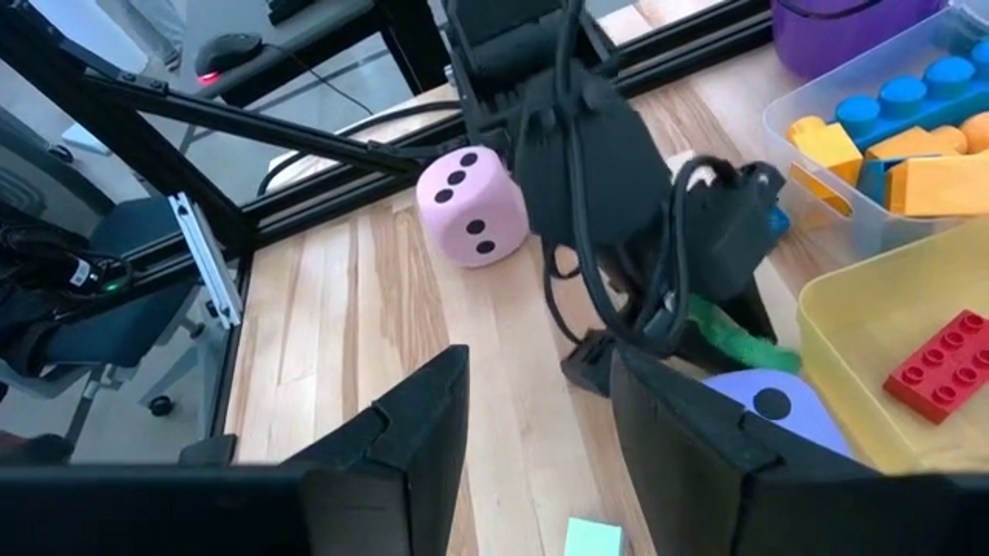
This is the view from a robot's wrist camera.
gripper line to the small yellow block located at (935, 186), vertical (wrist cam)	0.009 metres up.
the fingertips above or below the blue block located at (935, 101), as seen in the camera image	Below.
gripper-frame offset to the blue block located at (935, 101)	0.301 metres right, 0.051 metres up and 0.283 metres forward.
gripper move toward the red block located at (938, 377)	0.242 metres right, 0.096 metres down and 0.152 metres forward.
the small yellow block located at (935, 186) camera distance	0.268 metres.
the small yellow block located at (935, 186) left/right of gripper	Right.
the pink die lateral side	Left.
